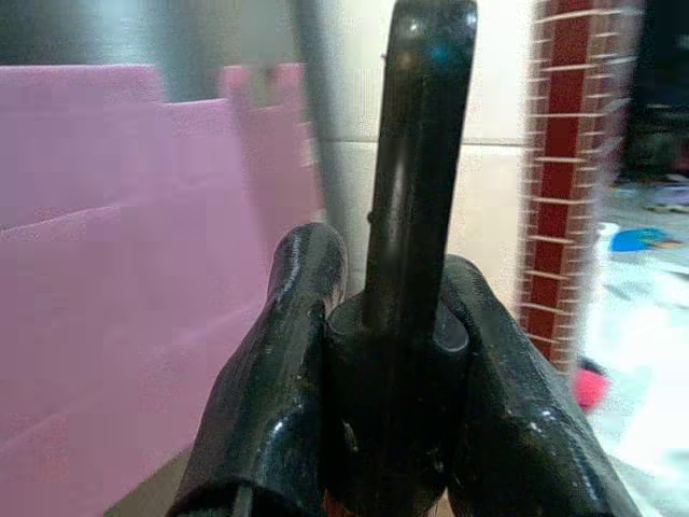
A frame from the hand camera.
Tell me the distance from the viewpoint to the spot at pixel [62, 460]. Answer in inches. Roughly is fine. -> 16 in
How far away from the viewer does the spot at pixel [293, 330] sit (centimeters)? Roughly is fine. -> 7 cm
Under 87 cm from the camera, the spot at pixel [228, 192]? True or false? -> True
